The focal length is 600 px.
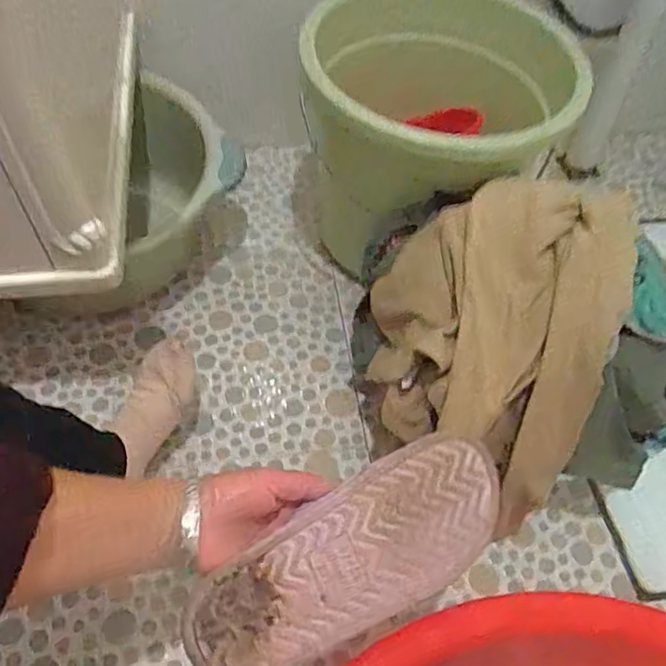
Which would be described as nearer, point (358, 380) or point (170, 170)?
point (358, 380)

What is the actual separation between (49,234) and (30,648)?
39.1 cm

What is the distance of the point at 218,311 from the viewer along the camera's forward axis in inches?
31.76

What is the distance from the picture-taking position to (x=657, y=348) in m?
0.551

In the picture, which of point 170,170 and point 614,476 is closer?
point 614,476

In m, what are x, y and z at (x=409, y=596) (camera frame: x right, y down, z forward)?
(0.052, 0.180, 0.406)

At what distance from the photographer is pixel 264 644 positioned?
0.380 meters

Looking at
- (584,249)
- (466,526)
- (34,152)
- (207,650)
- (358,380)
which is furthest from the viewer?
(358,380)

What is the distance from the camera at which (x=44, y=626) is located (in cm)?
57.6

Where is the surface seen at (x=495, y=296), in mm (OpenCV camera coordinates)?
(141, -32, 523)

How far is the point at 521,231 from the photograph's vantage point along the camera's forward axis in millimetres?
538

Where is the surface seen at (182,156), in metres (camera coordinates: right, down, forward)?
(-0.216, -0.254, 0.864)

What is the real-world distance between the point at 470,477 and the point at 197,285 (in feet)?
1.682

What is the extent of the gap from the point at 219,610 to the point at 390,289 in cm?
35.3

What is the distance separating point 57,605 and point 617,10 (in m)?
1.015

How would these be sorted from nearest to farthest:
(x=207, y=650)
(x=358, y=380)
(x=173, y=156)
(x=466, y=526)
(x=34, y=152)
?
(x=207, y=650) < (x=466, y=526) < (x=34, y=152) < (x=358, y=380) < (x=173, y=156)

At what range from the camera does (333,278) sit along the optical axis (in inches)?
33.39

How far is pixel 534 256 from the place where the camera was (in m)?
0.529

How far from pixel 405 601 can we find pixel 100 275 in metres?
0.393

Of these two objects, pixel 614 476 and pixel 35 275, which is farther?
pixel 614 476

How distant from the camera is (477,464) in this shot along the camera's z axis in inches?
17.06

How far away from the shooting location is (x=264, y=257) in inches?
34.08

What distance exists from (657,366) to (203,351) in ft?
1.682
